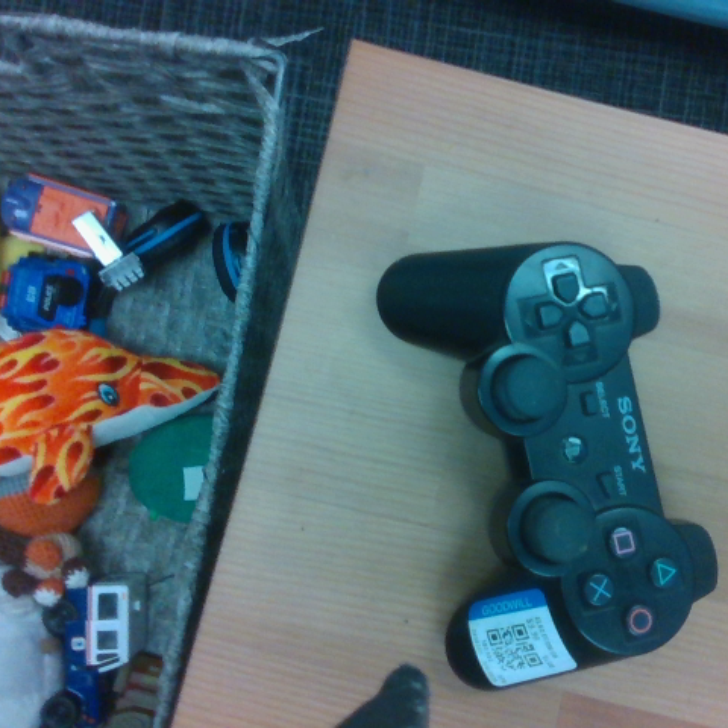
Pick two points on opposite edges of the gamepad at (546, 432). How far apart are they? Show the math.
Actual size ≈ 13.8 cm
Edges: (510, 246), (593, 664)
Apparent size = √((593 − 510)² + (664 − 246)²) = 426 px
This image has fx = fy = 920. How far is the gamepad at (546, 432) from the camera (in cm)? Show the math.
Depth = focal length × actual size / apparent size = 920 × 13.8 / 426 = 29.8 cm
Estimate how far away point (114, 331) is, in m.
0.784
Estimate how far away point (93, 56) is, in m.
0.488
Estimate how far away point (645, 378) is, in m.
0.345
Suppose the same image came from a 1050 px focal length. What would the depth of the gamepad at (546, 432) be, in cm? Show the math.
Depth = focal length × actual size / apparent size = 1050 × 13.8 / 426 = 34.0 cm
